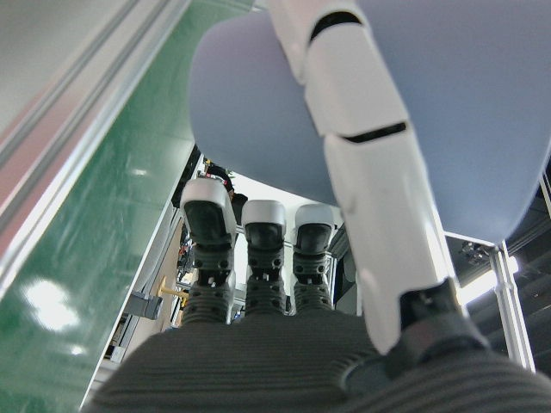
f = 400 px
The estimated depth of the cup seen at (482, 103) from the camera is 9.0 centimetres.
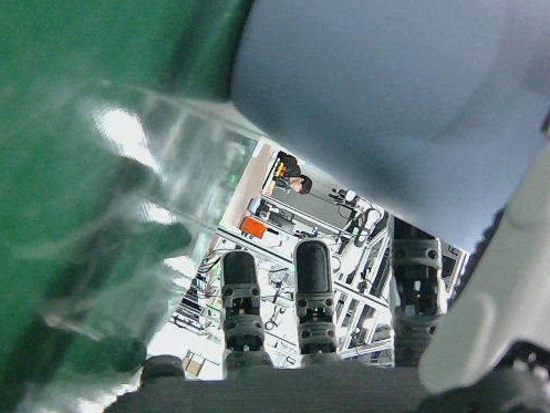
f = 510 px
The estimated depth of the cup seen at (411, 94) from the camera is 11.3 centimetres.
